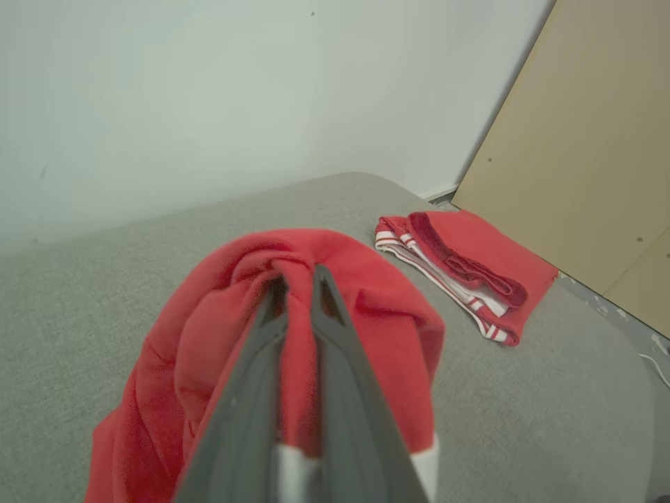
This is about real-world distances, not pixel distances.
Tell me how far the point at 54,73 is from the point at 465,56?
0.900 metres

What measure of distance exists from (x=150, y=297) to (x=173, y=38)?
0.337m

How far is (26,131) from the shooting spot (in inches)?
13.05

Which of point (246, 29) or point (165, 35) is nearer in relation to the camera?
point (165, 35)

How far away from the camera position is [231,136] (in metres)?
0.537

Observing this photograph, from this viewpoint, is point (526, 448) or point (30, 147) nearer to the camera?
point (526, 448)

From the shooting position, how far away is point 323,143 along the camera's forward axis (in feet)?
2.308

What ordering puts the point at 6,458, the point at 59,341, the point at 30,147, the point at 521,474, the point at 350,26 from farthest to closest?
the point at 350,26, the point at 30,147, the point at 521,474, the point at 59,341, the point at 6,458

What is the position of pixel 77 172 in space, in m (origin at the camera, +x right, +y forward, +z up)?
(-0.325, 0.390, 0.101)

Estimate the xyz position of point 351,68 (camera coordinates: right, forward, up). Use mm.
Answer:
(29, 647, 341)

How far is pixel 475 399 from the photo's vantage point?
296 mm

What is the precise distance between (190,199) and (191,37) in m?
0.231

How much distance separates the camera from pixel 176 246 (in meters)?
0.322

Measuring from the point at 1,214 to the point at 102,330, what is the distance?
0.920 feet

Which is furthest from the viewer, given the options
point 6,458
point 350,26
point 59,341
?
point 350,26

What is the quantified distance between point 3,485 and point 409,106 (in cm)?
91.1

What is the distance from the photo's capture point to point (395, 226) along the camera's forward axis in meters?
0.411

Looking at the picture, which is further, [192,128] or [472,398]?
[192,128]

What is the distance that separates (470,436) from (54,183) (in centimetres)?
51.9

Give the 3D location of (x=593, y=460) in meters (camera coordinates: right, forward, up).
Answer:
(0.226, 0.300, -0.182)

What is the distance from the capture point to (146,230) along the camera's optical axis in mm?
331

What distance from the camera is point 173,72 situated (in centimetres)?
42.0

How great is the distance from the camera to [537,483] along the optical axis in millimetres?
260
